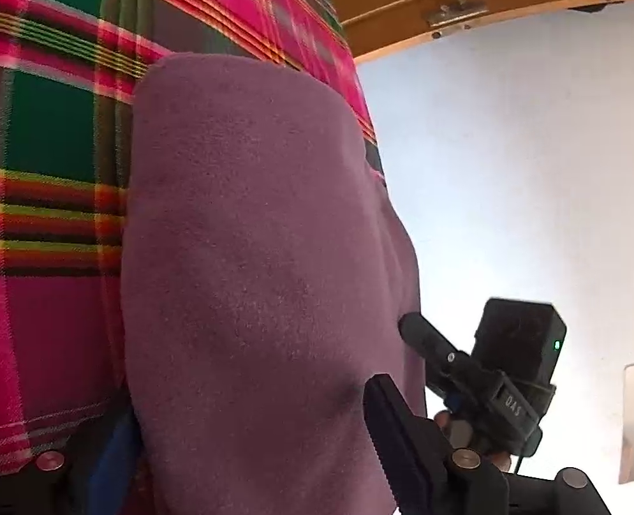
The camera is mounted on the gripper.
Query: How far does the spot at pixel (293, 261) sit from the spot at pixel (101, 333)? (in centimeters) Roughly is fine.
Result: 6cm.
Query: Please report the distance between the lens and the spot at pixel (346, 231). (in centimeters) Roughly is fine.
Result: 14cm.
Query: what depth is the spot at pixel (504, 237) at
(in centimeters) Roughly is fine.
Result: 108cm.
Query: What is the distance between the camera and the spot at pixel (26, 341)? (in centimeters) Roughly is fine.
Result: 8cm.
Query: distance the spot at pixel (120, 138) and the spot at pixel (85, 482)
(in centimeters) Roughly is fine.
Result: 11cm.
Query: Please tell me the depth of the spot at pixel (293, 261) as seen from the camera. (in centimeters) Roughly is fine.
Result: 12cm.
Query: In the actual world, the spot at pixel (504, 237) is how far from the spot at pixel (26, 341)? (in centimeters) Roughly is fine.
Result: 119cm.
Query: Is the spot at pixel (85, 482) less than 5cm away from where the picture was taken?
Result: No.
